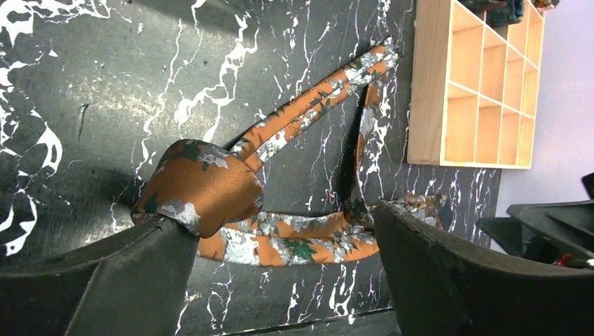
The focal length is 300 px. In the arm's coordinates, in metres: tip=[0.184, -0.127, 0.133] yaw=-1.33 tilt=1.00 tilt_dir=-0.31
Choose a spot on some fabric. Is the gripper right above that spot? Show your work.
Fabric: at (203, 190)
Going straight down, the gripper lands at: (191, 183)
Offset right in the image ≈ -0.043 m, after correcting for the viewing angle (in raw pixels, the point is right of the landing spot)
Offset up in the image ≈ 0.013 m, after correcting for the viewing angle (in raw pixels, the point is below the landing spot)
Image right, in the arm's axes = (cos(yaw), sin(yaw)) = (cos(-1.33), sin(-1.33)) = (0.238, -0.971)
Image up, in the arm's axes = (-sin(yaw), cos(yaw)) = (0.971, 0.238)
Move = offset right × image right + offset up × image up = -0.043 × (0.238, -0.971) + 0.013 × (0.971, 0.238) = (0.002, 0.045) m
New position = tip + move = (0.184, -0.127) + (0.002, 0.045) = (0.186, -0.082) m
Length of the move = √(0.002² + 0.045²) = 0.045 m
Lined up (within 0.02 m)? 0.045 ≥ 0.02, so no
